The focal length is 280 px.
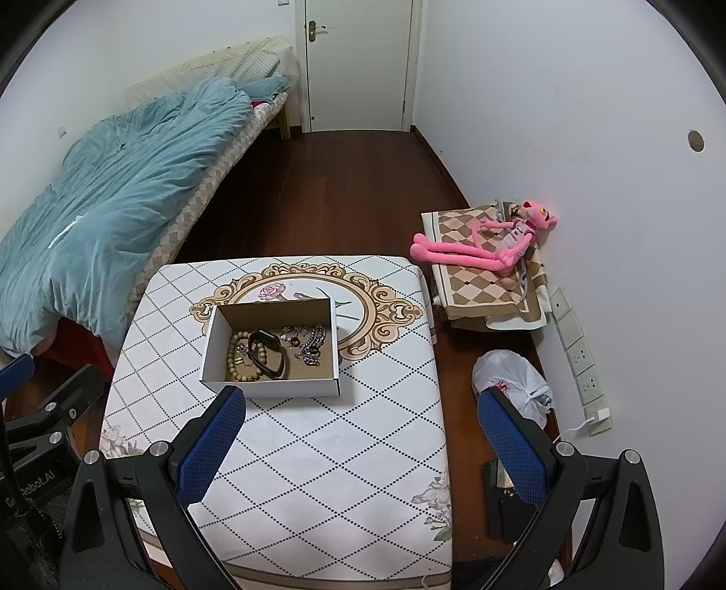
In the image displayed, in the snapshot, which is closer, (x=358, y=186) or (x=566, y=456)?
(x=566, y=456)

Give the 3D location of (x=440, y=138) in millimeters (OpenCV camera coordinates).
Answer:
(515, -1110, 1527)

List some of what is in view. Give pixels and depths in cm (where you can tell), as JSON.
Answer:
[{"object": "wooden bead bracelet", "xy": [236, 358]}, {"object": "teal duvet", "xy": [105, 181]}, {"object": "black band", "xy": [269, 351]}, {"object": "pink plush toy", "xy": [490, 245], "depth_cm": 88.5}, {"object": "white cardboard box", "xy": [213, 344], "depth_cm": 34.9}, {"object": "patterned table", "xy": [317, 454], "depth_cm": 32.6}]

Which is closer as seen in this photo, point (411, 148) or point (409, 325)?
point (409, 325)

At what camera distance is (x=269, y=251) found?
46.49 inches

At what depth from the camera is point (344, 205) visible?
138.6 cm

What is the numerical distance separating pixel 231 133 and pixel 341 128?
150.5cm

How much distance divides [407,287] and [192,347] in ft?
1.267

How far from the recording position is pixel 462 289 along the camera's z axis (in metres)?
0.787

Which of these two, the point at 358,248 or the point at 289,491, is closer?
the point at 289,491

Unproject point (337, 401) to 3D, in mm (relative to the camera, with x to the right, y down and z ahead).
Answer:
(-33, 127, 370)

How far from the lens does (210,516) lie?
257 millimetres

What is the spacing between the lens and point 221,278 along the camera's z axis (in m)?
0.492

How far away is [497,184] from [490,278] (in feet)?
1.577

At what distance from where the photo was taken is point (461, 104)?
3.679 feet

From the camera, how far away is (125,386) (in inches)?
13.74

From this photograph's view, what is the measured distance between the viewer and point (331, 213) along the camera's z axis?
1345 mm

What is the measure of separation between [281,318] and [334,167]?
1550 millimetres
